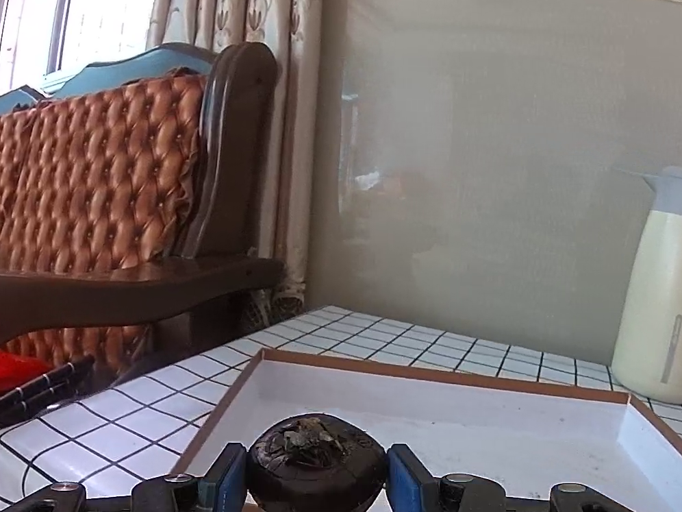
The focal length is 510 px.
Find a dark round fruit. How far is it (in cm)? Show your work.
Position in the image: (316, 473)
Edge pixels: (259, 438), (369, 506)
Apparent size = sqrt((369 - 259)**2 + (506 - 438)**2) = 129 px
True size ~ 3.7 cm
Depth = focal length * true size / apparent size = 510 * 3.7 / 129 = 14.6 cm
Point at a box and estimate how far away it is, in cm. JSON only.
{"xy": [525, 435], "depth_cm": 39.8}
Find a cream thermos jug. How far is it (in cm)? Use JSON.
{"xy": [674, 308], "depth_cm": 47.2}
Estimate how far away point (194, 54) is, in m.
0.74
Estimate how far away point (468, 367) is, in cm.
57.0
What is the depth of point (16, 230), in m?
0.84
